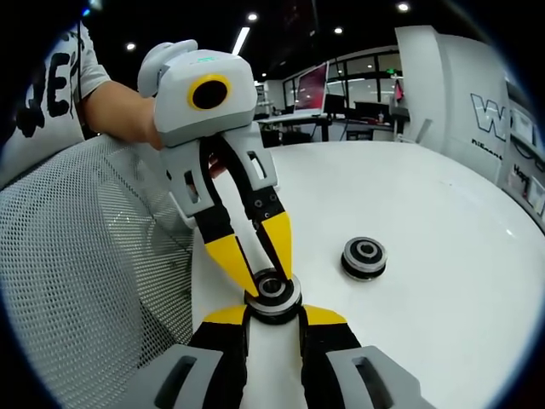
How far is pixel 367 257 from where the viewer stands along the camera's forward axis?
0.135m

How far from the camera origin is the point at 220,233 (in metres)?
0.112

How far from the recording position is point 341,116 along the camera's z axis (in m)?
2.328

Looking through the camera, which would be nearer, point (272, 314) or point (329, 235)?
point (272, 314)

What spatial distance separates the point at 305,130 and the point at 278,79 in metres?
3.441

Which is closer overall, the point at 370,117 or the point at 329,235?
the point at 329,235

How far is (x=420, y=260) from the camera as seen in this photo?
0.144 meters

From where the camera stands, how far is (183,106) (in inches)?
3.01

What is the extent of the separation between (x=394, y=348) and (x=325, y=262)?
104 mm

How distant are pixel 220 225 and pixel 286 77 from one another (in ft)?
19.362

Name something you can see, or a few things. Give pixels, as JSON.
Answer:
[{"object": "rubber ring", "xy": [293, 298]}]

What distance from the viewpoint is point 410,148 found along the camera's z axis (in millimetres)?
663

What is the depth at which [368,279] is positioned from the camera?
13.1 cm

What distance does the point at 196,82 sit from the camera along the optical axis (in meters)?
0.069

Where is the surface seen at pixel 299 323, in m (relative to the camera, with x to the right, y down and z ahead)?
(0.018, 0.078, 0.113)

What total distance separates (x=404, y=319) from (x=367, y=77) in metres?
4.399

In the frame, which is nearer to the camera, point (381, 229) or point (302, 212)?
point (381, 229)

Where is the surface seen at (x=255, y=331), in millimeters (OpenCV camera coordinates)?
(-14, 83, 111)
